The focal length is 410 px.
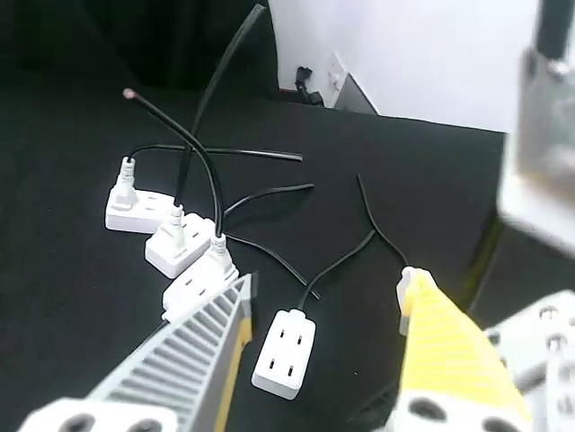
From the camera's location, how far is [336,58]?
135.4 cm

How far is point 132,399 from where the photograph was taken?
0.257 ft

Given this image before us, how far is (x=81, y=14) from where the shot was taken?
0.40 meters

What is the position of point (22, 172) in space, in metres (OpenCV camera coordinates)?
(-0.199, -0.030, 0.320)

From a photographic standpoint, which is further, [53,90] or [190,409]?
[53,90]

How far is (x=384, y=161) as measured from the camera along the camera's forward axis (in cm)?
45.9

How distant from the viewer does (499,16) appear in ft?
2.75

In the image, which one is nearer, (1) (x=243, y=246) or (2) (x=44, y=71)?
(1) (x=243, y=246)

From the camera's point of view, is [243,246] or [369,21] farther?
[369,21]

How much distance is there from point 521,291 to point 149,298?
0.32m

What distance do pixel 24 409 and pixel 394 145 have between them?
427 millimetres

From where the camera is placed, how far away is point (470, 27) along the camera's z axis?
2.936 ft

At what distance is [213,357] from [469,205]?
1.368 feet

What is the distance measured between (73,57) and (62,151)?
13.4 cm

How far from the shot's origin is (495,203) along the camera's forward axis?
458mm

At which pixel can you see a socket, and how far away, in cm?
(283, 353), 25.3 cm

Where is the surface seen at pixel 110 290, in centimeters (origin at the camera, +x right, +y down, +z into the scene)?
(-11.1, 5.2, 27.3)

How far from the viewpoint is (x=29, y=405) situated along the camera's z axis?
21.7 centimetres
